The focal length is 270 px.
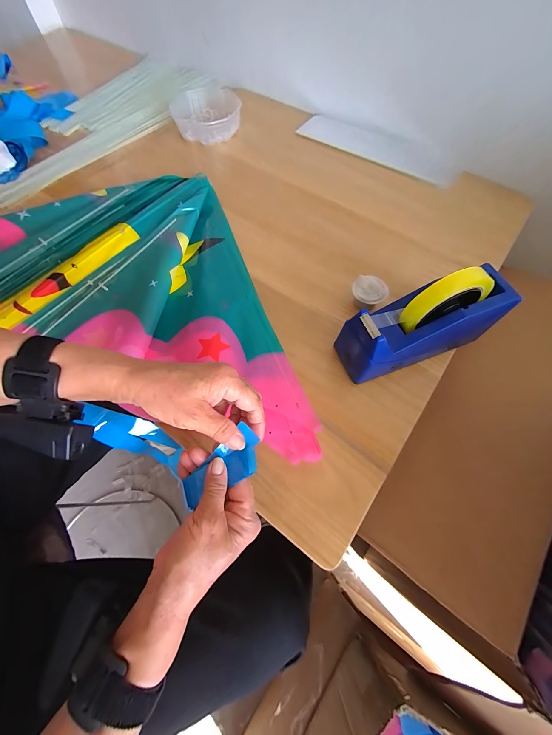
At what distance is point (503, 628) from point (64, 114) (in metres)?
1.26

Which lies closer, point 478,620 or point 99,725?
point 99,725

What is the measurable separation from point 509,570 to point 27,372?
0.50 metres

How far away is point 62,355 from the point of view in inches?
8.42

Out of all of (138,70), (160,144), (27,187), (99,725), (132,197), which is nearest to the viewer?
(99,725)

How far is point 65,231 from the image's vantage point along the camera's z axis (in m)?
0.47

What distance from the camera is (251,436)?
0.840 feet

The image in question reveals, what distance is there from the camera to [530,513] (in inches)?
12.83

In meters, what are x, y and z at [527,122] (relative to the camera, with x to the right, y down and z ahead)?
(0.495, -0.482, 0.537)

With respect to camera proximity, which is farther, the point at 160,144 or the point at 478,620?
the point at 160,144

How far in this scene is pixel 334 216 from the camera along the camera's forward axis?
0.53 metres

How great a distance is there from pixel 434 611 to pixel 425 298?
515 millimetres

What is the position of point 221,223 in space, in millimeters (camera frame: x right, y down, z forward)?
(-98, -259, 492)

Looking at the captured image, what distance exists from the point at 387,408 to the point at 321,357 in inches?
4.44

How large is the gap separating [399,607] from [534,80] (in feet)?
3.68

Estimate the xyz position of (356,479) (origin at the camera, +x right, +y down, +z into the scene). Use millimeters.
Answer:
(96, 134, 326)

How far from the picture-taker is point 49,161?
617 mm

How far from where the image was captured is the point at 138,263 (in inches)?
17.62

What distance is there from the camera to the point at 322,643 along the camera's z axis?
0.49 metres

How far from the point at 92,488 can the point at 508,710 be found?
0.92 m

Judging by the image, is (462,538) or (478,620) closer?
(478,620)

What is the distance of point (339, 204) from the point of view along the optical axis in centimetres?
54.3

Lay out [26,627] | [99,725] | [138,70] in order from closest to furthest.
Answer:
[99,725] → [26,627] → [138,70]
